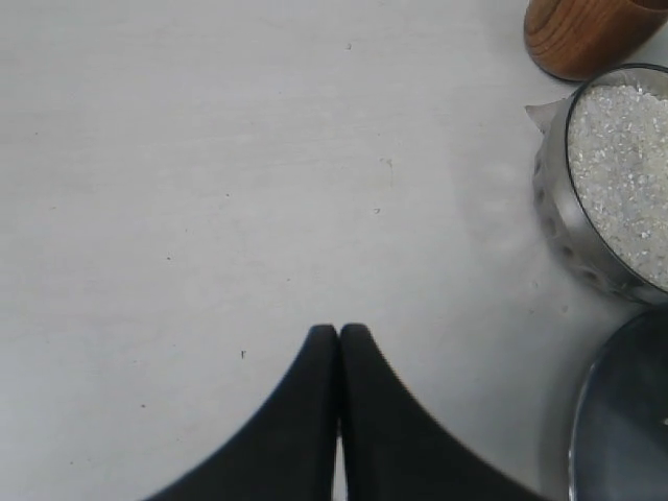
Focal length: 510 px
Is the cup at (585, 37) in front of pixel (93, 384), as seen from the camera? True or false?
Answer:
False.
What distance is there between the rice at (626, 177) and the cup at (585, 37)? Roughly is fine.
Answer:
Just about 10 centimetres.
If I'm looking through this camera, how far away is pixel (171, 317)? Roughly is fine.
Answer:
Looks like 26 centimetres.
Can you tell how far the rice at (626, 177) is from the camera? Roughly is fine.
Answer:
It's roughly 29 centimetres from the lens.
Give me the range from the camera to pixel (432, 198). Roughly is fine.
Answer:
Looks like 32 centimetres.
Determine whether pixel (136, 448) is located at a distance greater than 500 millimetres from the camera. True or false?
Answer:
False.
